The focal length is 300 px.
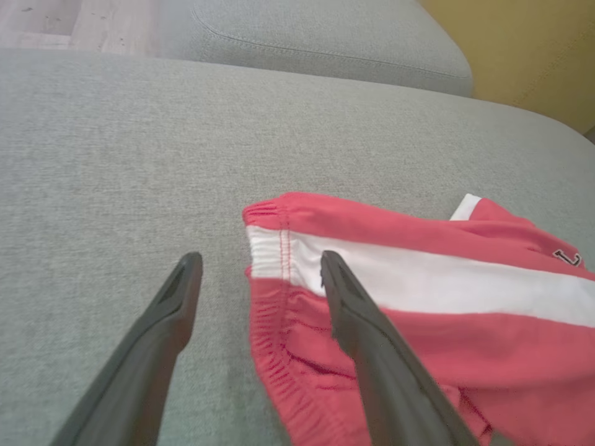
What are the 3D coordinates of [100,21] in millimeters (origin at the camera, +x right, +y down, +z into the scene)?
(-641, -662, 922)

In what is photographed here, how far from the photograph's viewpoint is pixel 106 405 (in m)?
0.051

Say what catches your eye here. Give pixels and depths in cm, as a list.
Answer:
- yellow backrest [545,56]: 57.3 cm

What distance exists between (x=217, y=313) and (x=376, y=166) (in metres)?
0.170

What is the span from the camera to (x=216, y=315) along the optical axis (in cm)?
14.2

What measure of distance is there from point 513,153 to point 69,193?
0.411 metres

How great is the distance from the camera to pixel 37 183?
150 mm

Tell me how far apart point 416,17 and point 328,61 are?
0.293m

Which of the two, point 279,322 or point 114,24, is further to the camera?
point 114,24

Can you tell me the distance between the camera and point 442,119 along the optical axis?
1.146 feet

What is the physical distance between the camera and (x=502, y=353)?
13.0 cm

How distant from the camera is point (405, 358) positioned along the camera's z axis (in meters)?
0.069

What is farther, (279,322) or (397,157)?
(397,157)

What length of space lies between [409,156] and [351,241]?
0.171 metres

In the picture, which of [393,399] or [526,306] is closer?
[393,399]

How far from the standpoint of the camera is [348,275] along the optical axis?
9.4 cm

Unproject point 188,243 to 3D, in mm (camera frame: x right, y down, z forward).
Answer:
(-59, 11, 159)

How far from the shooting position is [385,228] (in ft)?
0.457
